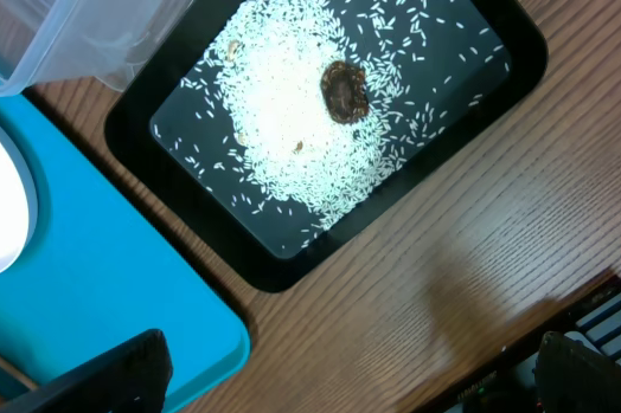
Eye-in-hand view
<question>Does the end effector need a leftward or rightward shift to align with the grain-strewn black tray at (257, 243)?
A. right B. left</question>
<answer>B</answer>
<question>In order to align with the white bowl at (5, 188), should the arm translate left or right?
A. right B. left</question>
<answer>B</answer>
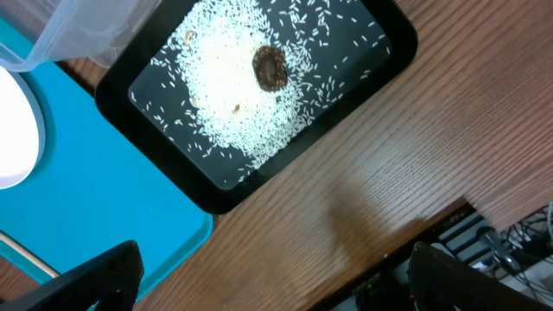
<question>Does the end effector need a leftward or rightward shift to align with the white plate at (22, 121)?
A. left B. right</question>
<answer>A</answer>
<question>In order to align with the black tray at (216, 178), should the arm translate left or right?
A. right B. left</question>
<answer>B</answer>
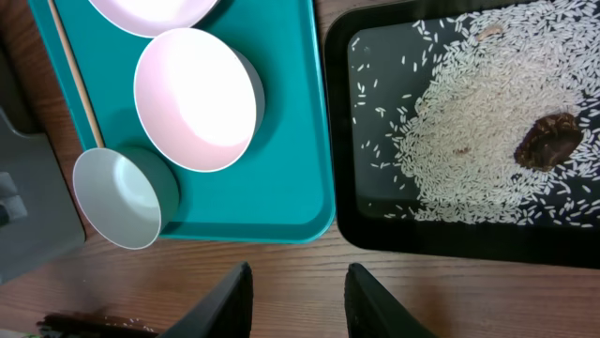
<question>Does the end effector need a leftward or rightward shift to align with the wooden stick at (71, 61)?
A. left B. right</question>
<answer>A</answer>
<question>In order to align with the white bowl at (199, 94), should the arm translate left or right?
A. right B. left</question>
<answer>B</answer>
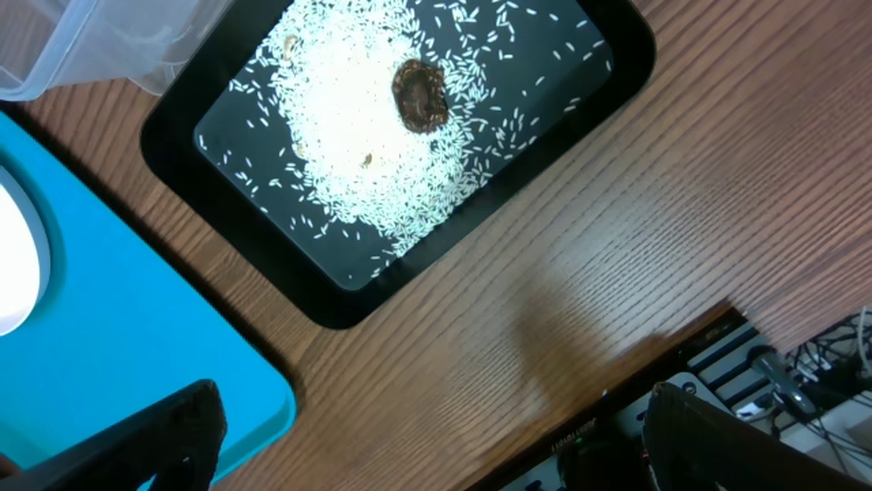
<question>Does the end effector need a leftward or rightward shift to align with the white bowl at (25, 263)?
A. right B. left</question>
<answer>B</answer>
<question>In order to align with the grain-strewn black tray at (319, 270), should the arm translate left or right?
A. left B. right</question>
<answer>A</answer>
